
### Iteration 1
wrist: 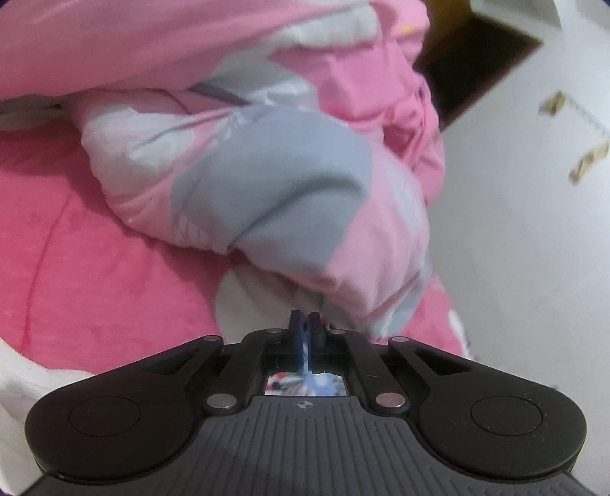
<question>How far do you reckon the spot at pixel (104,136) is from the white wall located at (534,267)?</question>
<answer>Roughly 151.0cm.</answer>
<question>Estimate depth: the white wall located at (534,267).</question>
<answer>Roughly 102.9cm.</answer>
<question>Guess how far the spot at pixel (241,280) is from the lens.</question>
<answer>Roughly 25.3cm.</answer>
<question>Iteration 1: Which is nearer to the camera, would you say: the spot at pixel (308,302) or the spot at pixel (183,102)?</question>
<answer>The spot at pixel (183,102).</answer>
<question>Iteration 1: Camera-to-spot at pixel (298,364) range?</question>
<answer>Roughly 9.4cm.</answer>

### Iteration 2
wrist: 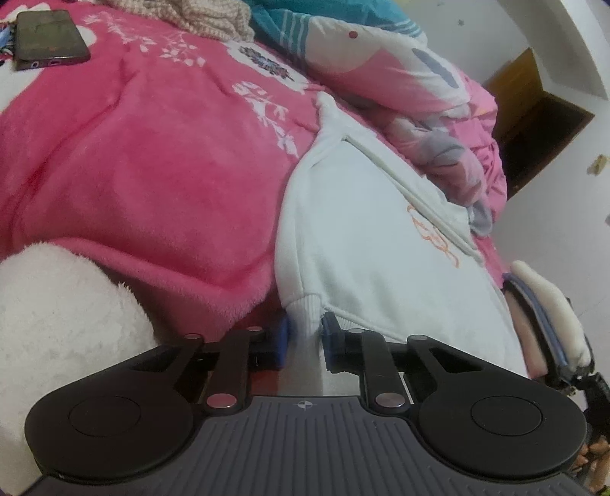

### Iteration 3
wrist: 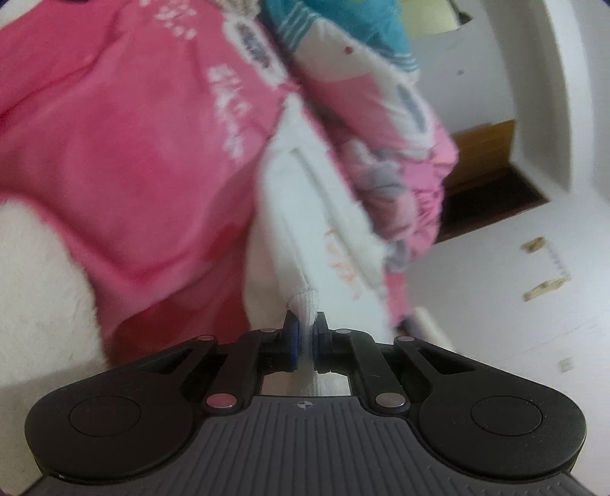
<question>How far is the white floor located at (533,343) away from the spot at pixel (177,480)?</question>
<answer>Roughly 196.1cm.</answer>
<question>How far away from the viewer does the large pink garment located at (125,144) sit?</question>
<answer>Roughly 13.8cm.</answer>
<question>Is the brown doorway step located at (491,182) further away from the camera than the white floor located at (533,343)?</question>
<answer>Yes.</answer>
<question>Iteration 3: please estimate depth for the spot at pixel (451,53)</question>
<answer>Roughly 185.6cm.</answer>
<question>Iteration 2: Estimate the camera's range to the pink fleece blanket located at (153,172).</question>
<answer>Roughly 13.5cm.</answer>

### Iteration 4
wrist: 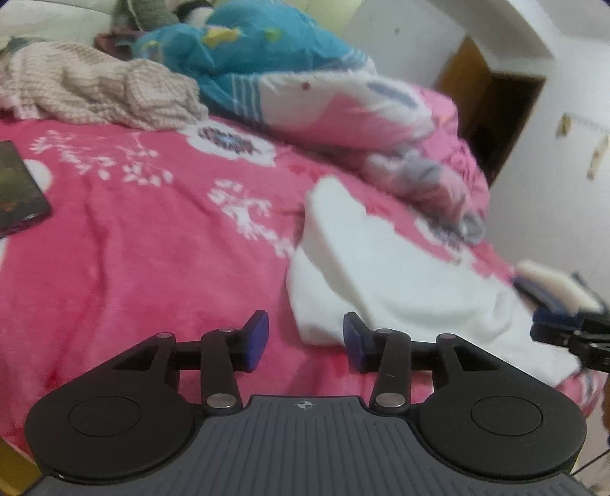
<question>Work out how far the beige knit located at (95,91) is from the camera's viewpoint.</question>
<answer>Roughly 30.1cm.</answer>
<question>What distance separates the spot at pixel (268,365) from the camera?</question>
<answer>Roughly 15.2cm.</answer>
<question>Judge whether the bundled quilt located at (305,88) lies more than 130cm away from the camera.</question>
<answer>No.</answer>
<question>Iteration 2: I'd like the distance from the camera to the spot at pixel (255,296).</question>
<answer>Roughly 14.5cm.</answer>
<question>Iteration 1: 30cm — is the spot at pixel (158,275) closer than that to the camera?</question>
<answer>Yes.</answer>
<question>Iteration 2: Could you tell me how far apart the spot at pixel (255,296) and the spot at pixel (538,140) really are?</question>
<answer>Roughly 286.4cm.</answer>
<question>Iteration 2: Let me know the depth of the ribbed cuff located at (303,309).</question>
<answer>Roughly 13.7cm.</answer>
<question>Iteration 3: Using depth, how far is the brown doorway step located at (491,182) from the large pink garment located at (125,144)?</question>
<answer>Roughly 312.0cm.</answer>
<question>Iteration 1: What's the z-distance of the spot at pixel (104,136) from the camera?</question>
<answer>Roughly 15.5cm.</answer>
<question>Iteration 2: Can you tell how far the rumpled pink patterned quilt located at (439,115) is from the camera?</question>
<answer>Roughly 68.4cm.</answer>
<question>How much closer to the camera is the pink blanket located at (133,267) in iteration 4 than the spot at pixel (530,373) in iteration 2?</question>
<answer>24.3cm.</answer>
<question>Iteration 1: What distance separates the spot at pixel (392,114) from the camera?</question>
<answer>Roughly 48.6cm.</answer>
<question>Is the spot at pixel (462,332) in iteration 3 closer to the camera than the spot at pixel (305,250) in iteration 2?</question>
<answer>No.</answer>
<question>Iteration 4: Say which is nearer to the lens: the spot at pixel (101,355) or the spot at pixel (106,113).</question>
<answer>The spot at pixel (101,355).</answer>
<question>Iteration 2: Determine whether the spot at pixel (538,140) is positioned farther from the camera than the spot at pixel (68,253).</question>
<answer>Yes.</answer>
